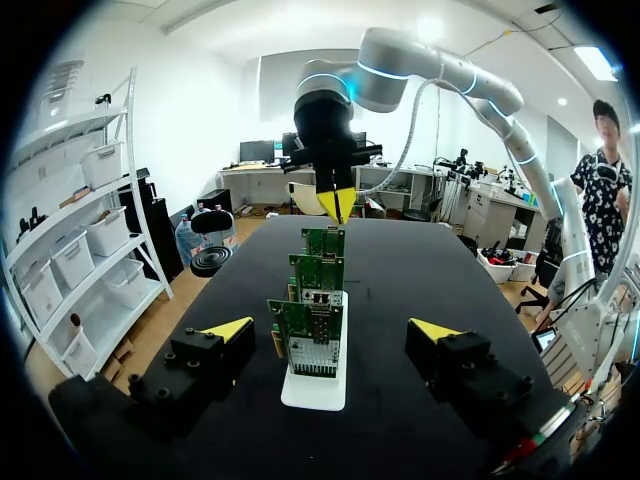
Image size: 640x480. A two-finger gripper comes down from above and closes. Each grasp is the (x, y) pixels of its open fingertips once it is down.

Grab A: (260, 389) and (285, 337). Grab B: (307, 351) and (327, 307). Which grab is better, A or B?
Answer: B

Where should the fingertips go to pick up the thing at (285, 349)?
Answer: [[262, 322], [351, 328]]

